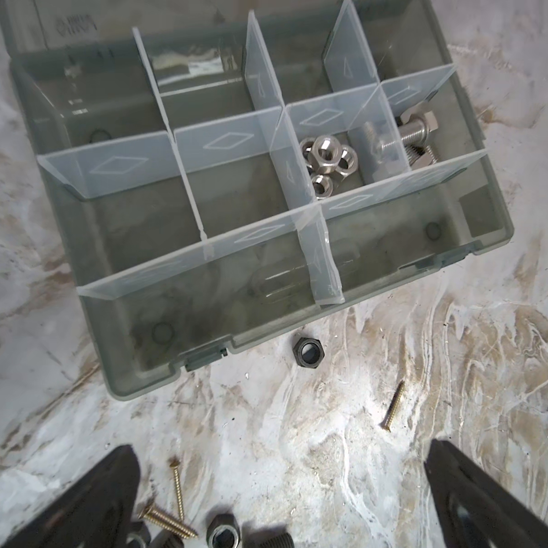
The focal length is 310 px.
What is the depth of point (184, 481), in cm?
21.9
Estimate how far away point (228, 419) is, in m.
0.229
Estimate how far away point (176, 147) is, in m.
0.182
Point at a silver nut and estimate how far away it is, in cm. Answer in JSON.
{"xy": [325, 153], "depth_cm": 25.1}
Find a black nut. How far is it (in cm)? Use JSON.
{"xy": [307, 349], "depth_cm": 24.6}
